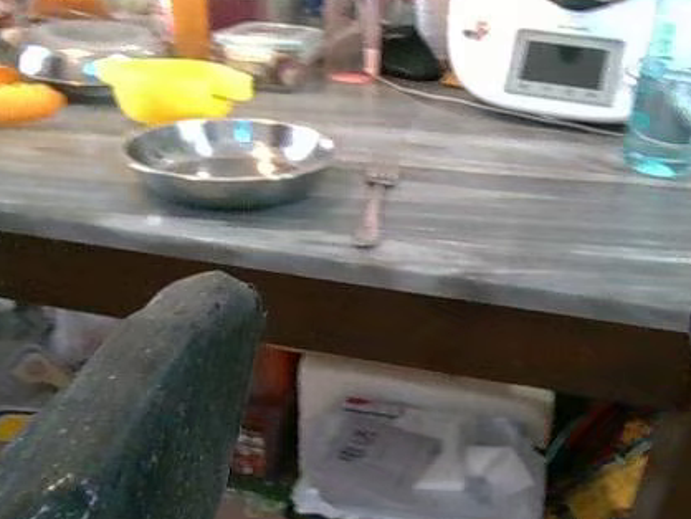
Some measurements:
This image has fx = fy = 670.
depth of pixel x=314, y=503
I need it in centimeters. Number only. 82.1
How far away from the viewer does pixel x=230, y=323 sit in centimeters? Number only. 8.9
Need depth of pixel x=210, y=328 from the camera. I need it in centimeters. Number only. 8.2
